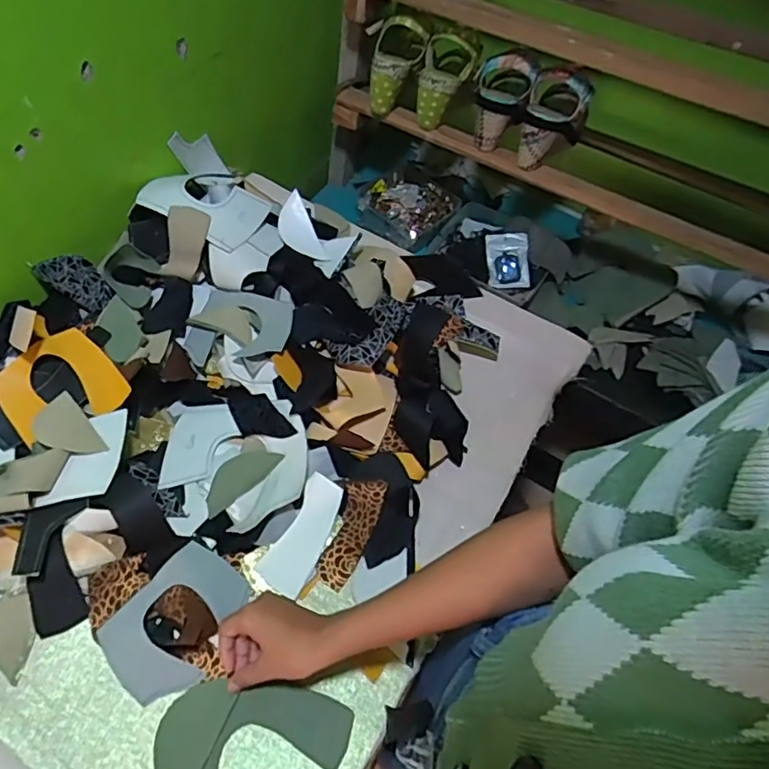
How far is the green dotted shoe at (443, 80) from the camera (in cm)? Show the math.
Edges: (470, 41), (417, 123)
True span parallel to the image plane: about 15.2 cm
Span in pixels = sqrt((470 - 417)^2 + (123 - 41)^2) = 98 px
Focal length: about 570 px
Depth = focal length * true span / span in pixels = 570 * 15.2 / 98 = 88.4 cm
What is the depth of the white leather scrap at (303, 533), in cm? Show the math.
Edges: (336, 483), (271, 591)
True span parallel to the image plane: about 13.9 cm
Span in pixels = sqrt((336 - 271)^2 + (591 - 483)^2) = 126 px
Depth = focal length * true span / span in pixels = 570 * 13.9 / 126 = 62.9 cm
